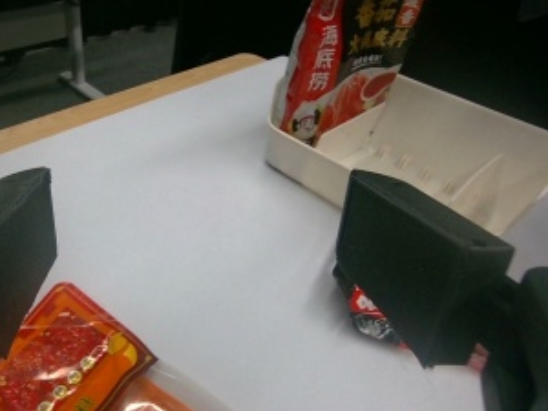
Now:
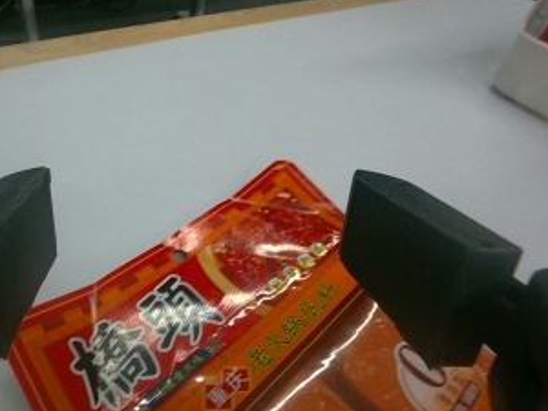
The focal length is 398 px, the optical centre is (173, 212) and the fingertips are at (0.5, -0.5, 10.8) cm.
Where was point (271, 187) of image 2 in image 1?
[52, 309]
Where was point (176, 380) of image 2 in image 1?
out of view
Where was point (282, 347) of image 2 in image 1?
out of view
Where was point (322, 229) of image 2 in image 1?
[94, 341]
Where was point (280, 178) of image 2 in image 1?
[60, 299]
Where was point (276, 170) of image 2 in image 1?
[57, 293]
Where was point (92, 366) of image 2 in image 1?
out of view
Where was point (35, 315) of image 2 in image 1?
out of view
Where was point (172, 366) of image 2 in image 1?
out of view
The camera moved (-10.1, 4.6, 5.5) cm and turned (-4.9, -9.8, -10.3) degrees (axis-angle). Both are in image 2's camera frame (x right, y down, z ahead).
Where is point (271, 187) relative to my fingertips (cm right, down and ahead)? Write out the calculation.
In image 1: (52, 309)
Lens distortion: small
With the camera's turn undone = (52, 309) rotated by (4.9, 9.8, 10.3) degrees = (113, 255)
Shift in x = 113 - 271 = -158 px
Pixels from centre = 113 - 173 = -60 px
Depth = (focal length * move right - pixels from centre * move ahead) / shift = (398 * (-10.1) - (-60) * 5.5) / (-158) = (-4019.8 - (-330)) / (-158) = -3689.8 / (-158) = 23.4 cm
Right of the camera = (x - centre x) * depth / focal length = (271 - 173) * 23.4 / 398 = 5.8 cm
Down from the camera = (y - centre y) * depth / focal length = (187 - 212) * 23.4 / 398 = -1.5 cm
From the fingertips = (right, down, depth) - fingertips = (5.8, -1.5, 23.4) - (0.5, -0.5, 10.8) = (5.3, -1.0, 12.6) cm
If I closed now, would that point be between the fingertips? no
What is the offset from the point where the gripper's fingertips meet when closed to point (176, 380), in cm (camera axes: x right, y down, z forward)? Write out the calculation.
In image 1: out of view, so can't triangulate
Depth ~ 15.6 cm
Right of the camera = (x - centre x) * depth / focal length = (176 - 173) * 15.6 / 398 = 0.1 cm
Down from the camera = (y - centre y) * depth / focal length = (380 - 212) * 15.6 / 398 = 6.6 cm
From the fingertips = (right, down, depth) - fingertips = (0.1, 6.6, 15.6) - (0.5, -0.5, 10.8) = (-0.4, 7.1, 4.8) cm
If I closed now, would that point be between the fingertips? no
